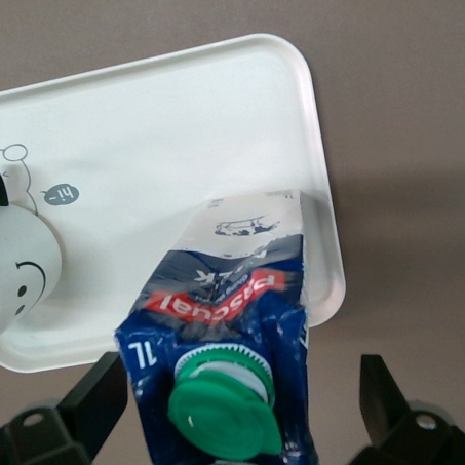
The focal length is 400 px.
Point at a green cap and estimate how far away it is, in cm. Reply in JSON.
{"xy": [222, 397], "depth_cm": 11.0}
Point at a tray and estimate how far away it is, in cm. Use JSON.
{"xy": [112, 152], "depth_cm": 29.5}
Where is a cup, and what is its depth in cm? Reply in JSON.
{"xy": [0, 252], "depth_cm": 25.2}
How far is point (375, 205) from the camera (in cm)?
30.2
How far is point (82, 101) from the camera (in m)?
0.29
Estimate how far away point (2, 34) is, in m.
0.28
